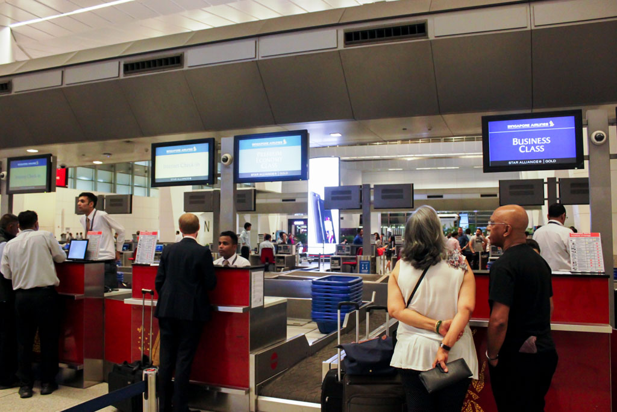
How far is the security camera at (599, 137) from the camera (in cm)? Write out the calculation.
Edge pixels: (589, 137), (607, 137)
Physical size ≈ 15.4 cm
Size in pixels = 607 − 589 = 18 px
Focal length ≈ 470 px
Depth = focal length × physical size / size in pixels = 470 × 15.4 / 18 = 402.1 cm
